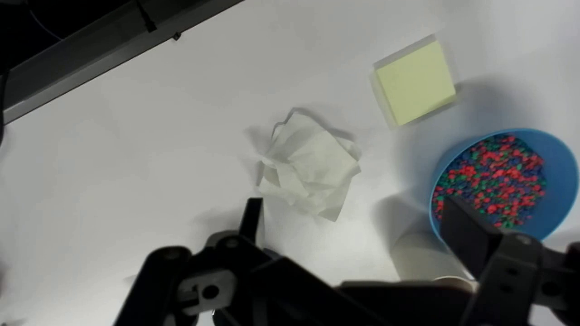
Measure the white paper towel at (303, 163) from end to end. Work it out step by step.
Real size ≈ 12.3 cm
Opposite edges: (270, 147), (348, 185)
Apparent size = √((348 − 270)² + (185 − 147)²) = 87 px
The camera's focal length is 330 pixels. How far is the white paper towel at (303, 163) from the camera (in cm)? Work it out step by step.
Depth = focal length × real size ÷ apparent size = 330 × 12.3 ÷ 87 = 46.7 cm
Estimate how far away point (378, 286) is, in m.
0.096
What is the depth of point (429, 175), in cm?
47.0
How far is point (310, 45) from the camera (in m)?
0.402
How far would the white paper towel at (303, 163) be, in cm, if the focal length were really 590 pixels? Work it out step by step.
Depth = focal length × real size ÷ apparent size = 590 × 12.3 ÷ 87 = 83.4 cm
